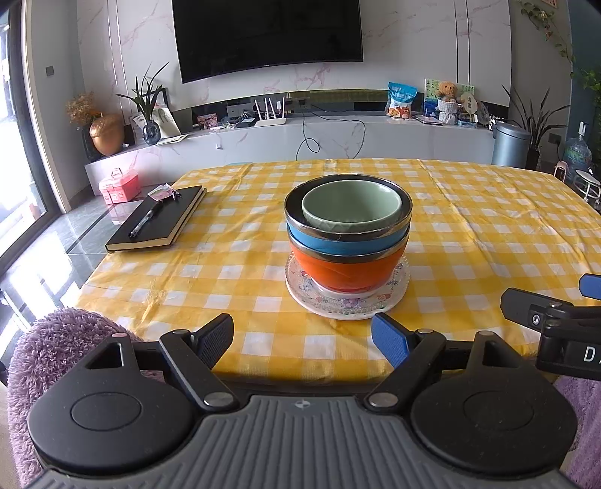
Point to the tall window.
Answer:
[14, 150]

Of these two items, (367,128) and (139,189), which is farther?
(139,189)

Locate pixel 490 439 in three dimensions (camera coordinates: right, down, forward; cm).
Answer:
(3.9, 3.9, 3.8)

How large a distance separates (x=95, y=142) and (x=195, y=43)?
1.055 metres

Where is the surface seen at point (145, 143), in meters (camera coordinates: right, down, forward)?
(-1.148, -0.793, 1.734)

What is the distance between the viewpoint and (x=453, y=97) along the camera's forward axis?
4.680ft

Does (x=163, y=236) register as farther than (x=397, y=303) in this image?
Yes

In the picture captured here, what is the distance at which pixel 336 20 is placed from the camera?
1.218 metres

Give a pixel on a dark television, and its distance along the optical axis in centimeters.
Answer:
(266, 34), 130.6 centimeters

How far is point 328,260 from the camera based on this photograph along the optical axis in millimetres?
238

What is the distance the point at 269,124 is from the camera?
155.0 cm

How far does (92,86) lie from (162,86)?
762mm

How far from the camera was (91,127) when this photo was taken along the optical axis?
1.531 metres

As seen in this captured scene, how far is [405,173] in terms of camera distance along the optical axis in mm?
575

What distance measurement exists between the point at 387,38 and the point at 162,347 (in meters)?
1.928

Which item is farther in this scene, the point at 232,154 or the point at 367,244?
the point at 232,154

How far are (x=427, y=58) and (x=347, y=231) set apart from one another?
183.9 cm

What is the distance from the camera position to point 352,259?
0.764ft

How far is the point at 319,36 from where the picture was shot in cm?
129.8
